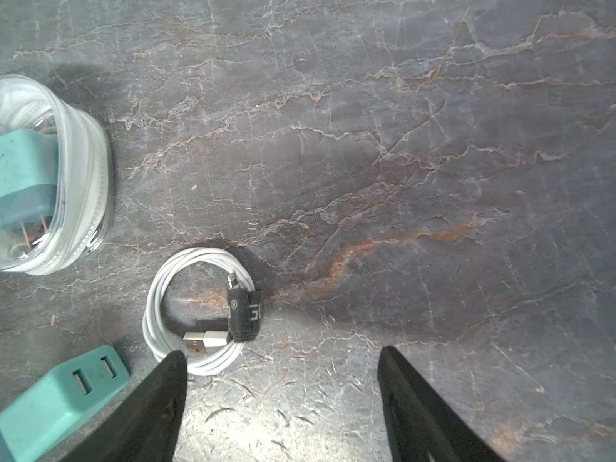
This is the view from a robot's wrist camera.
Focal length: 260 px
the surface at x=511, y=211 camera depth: 155 mm
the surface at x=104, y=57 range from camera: 164 mm
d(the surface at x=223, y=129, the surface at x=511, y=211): 172 mm
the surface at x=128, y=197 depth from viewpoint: 156 mm
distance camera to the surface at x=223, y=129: 159 mm
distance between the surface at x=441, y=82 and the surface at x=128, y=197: 205 mm
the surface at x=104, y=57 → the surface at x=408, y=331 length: 258 mm
